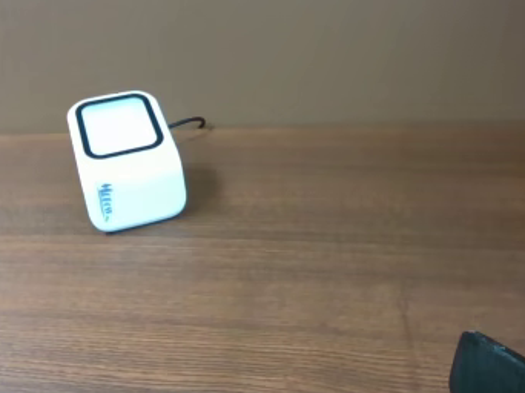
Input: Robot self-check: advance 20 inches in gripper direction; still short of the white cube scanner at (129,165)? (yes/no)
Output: no
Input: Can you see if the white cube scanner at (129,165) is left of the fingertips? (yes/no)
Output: yes
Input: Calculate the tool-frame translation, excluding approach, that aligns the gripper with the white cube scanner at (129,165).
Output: left by 2.9 inches; down by 4.0 inches
